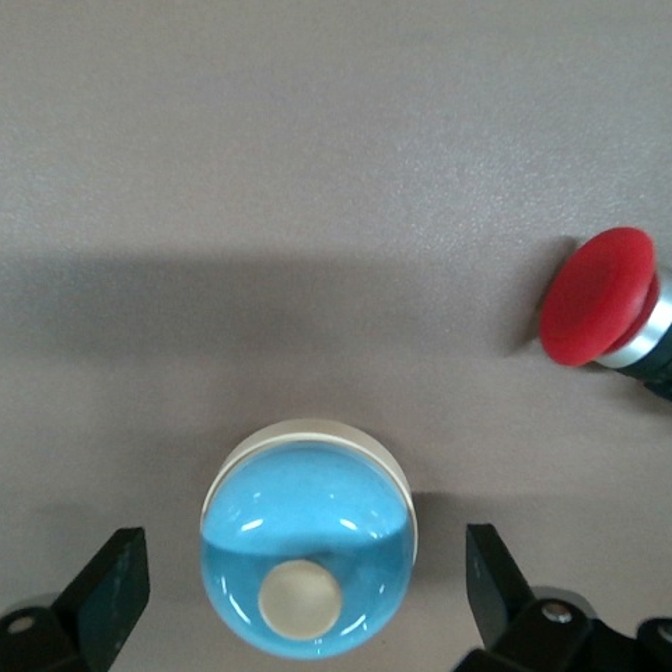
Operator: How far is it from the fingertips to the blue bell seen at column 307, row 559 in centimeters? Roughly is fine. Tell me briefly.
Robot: About 3 centimeters.
